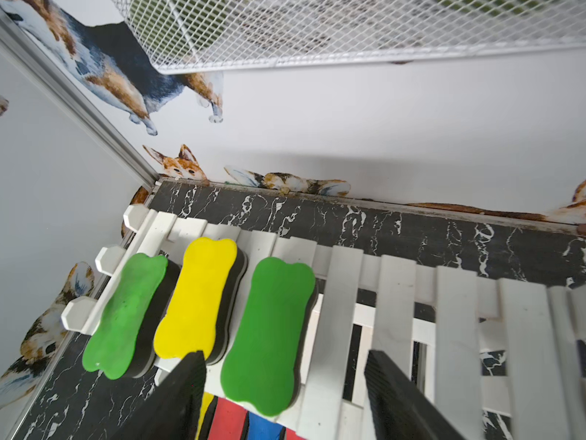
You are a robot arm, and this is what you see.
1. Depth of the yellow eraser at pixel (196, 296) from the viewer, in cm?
14.8 centimeters
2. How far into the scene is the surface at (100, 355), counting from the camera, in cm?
14.3 centimeters
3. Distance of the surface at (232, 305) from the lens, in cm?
15.9 centimeters
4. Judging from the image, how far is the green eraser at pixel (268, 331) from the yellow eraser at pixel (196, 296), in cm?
5.1 centimeters
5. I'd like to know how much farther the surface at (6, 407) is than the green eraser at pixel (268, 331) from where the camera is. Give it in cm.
33.9 centimeters
